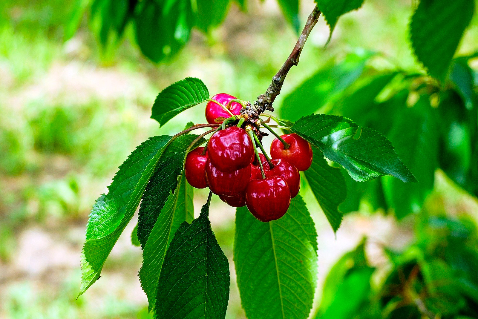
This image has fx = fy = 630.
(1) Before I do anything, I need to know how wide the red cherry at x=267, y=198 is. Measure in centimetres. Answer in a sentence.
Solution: The width of the red cherry at x=267, y=198 is 2.3 cm.
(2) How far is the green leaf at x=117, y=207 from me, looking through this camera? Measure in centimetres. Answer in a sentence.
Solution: The photo places the green leaf at x=117, y=207 at a depth of 32.3 cm.
